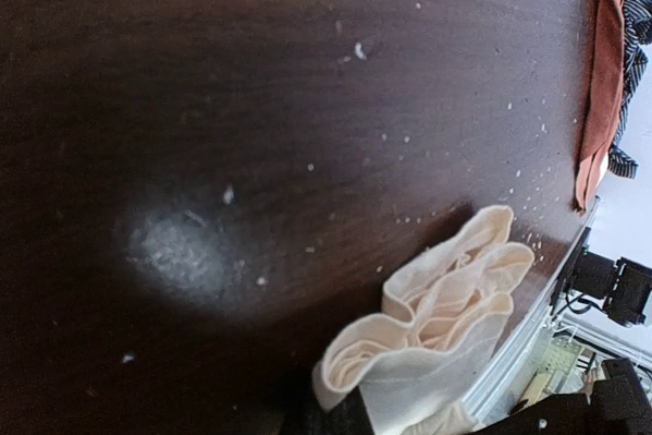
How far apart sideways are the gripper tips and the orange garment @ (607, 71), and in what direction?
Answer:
Right: 256 mm
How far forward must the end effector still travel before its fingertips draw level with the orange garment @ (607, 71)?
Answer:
221 mm
